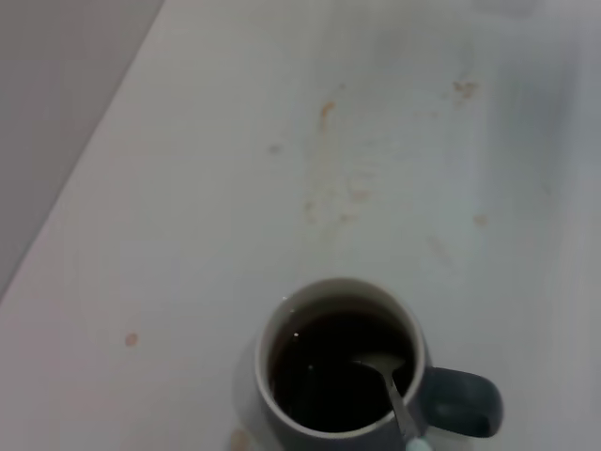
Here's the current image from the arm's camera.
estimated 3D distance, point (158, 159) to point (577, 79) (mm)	333
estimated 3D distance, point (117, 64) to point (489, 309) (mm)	379
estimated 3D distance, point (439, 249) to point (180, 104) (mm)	258
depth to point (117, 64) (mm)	519
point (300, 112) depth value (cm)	47.0
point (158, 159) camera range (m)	0.470
